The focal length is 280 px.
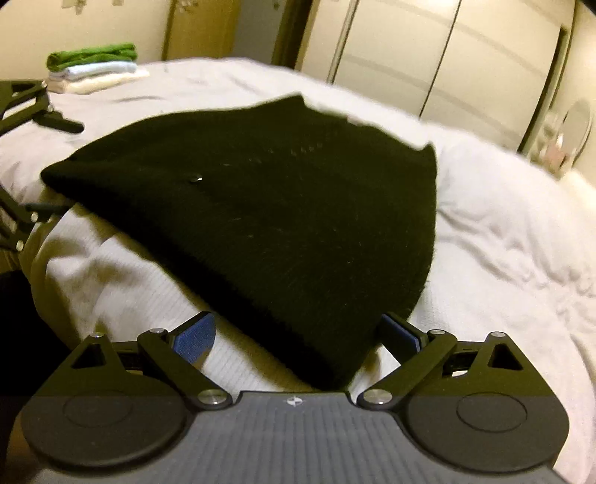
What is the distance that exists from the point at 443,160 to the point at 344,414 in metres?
0.561

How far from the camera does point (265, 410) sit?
5.3cm

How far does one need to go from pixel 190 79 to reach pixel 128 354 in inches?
28.24

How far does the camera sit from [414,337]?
9.7 centimetres

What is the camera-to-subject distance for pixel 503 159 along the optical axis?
472 millimetres

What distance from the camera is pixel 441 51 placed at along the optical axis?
149.6 cm

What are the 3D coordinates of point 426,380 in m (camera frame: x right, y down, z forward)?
(0.036, 0.035, 0.065)

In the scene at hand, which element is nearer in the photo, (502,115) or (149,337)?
(149,337)

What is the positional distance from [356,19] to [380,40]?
272 millimetres

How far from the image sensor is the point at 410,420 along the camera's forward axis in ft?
0.153

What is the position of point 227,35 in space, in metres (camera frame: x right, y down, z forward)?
(-0.681, -2.084, 1.978)

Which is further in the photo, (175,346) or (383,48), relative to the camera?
(383,48)

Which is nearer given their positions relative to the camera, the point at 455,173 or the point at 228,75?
the point at 455,173

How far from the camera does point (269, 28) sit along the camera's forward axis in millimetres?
2612

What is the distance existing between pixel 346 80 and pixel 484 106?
1163mm

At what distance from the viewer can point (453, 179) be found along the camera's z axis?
1.376 ft

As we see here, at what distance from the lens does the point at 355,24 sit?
5.390 ft

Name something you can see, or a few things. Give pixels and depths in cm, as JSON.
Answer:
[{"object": "white bed", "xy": [503, 231], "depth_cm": 32.3}]
